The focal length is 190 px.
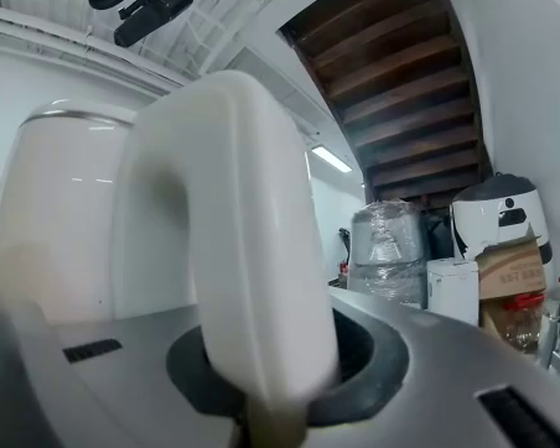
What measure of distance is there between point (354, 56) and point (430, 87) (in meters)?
0.673

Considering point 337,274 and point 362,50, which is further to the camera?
point 337,274

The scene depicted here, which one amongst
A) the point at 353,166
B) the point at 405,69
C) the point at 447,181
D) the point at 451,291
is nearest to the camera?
the point at 451,291

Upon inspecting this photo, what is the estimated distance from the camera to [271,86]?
182.8 cm

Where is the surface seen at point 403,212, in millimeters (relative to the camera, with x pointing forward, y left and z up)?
(1117, -830, 62)

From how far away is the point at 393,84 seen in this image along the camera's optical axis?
116.8 cm

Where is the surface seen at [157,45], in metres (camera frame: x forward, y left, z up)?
(1.169, 1.255, 1.699)

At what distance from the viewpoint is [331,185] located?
4197mm

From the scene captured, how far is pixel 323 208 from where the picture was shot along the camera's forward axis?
152.39 inches

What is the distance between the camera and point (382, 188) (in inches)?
81.65

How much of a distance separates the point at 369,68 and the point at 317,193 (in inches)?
106.50

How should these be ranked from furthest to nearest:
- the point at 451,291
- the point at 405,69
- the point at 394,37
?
1. the point at 405,69
2. the point at 394,37
3. the point at 451,291

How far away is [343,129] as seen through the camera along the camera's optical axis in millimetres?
1616

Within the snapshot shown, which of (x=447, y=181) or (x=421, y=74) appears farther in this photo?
(x=447, y=181)

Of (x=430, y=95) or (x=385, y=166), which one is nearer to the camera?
(x=430, y=95)

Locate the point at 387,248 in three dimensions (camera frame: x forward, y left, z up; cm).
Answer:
(113.7, -70.4, -17.5)

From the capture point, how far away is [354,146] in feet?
5.664

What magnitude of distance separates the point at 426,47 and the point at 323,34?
32.54 inches

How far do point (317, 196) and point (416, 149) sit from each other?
7.717 ft

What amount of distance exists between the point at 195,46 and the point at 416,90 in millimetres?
2089

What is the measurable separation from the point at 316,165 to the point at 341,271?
2.450 metres

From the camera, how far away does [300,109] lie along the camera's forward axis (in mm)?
2207

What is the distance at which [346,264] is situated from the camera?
4.166 metres
